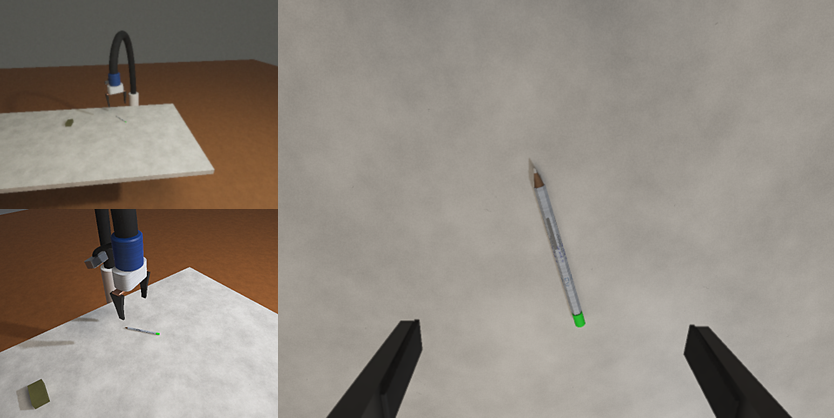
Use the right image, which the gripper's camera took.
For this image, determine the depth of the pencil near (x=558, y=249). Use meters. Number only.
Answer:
0.248
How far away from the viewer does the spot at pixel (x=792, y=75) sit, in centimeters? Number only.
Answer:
22.7
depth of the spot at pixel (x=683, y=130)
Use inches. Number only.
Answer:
9.2
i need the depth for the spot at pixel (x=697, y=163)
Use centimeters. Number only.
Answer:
24.2
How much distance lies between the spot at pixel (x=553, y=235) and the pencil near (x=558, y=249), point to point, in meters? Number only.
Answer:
0.011
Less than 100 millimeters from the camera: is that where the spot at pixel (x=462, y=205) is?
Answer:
no
